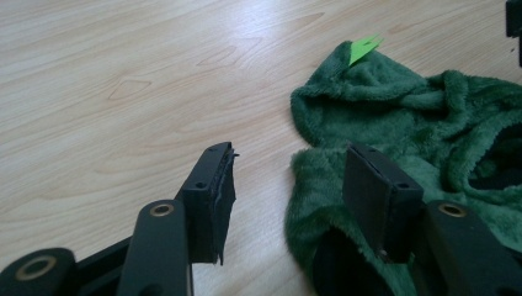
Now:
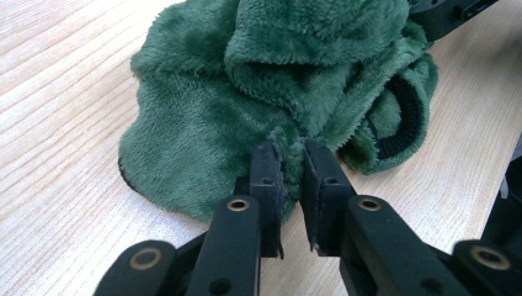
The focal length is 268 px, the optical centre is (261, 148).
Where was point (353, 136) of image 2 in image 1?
moved
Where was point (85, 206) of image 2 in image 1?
out of view
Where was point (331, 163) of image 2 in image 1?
on the gripper
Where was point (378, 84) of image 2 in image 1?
moved
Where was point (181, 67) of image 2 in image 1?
moved
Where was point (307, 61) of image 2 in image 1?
moved
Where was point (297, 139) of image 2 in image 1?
moved
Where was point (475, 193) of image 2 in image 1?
out of view
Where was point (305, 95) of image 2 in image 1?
moved
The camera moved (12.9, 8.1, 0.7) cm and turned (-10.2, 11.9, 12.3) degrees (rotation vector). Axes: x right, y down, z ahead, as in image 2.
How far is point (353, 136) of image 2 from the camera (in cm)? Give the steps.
Same point in image 1: it moved, so can't triangulate
Depth: about 13.5 cm
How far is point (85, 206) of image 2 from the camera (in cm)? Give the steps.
Same point in image 1: out of view, so can't triangulate
Depth: about 12.2 cm
